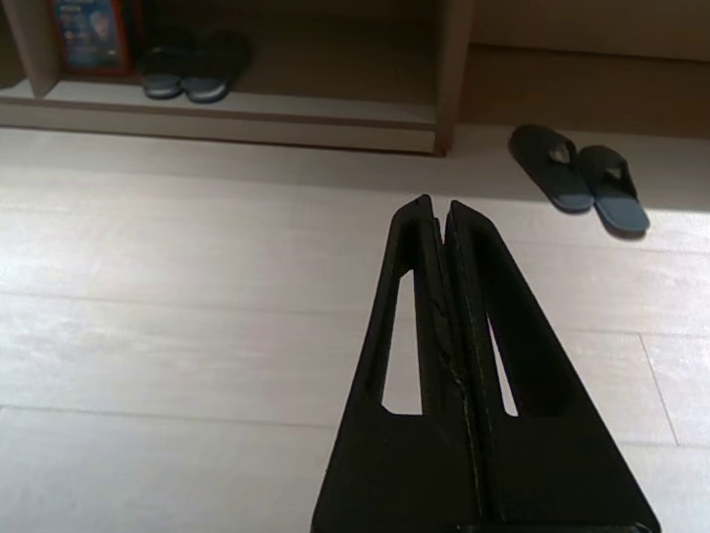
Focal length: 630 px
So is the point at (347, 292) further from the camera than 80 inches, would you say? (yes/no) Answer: no
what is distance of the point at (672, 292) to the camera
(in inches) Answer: It's 40.6 inches away.
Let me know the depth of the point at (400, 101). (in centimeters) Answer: Its depth is about 130.3 centimeters.
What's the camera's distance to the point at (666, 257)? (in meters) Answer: Roughly 1.095 meters from the viewpoint.
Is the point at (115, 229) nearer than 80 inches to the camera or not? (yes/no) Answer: yes
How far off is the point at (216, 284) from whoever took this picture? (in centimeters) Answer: The camera is 102.6 centimeters from the point at (216, 284).
